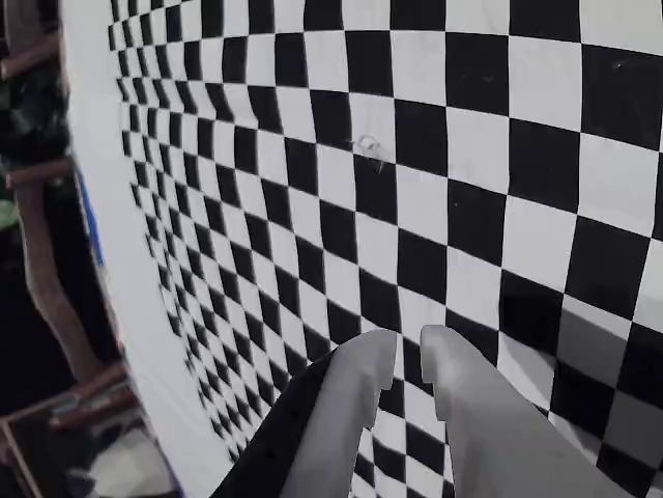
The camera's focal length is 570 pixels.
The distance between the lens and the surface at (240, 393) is 34.1 cm.
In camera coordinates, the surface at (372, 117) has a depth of 16.9 cm.
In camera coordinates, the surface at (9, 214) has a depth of 78.7 cm.
